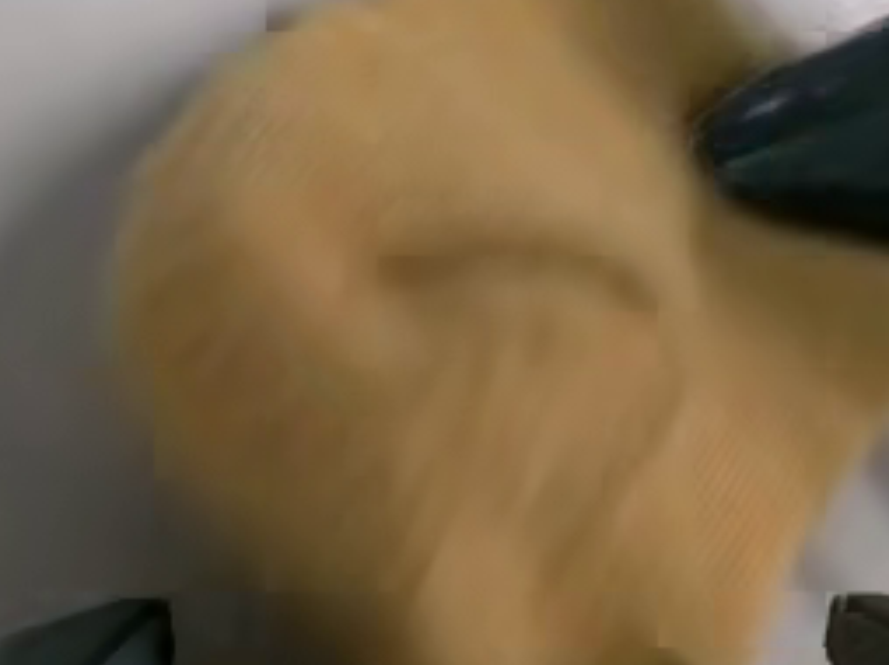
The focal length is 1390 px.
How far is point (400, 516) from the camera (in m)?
0.10
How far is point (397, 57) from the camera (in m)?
0.14
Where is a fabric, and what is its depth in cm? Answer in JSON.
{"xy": [523, 411], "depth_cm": 11.3}
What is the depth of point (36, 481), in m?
0.10
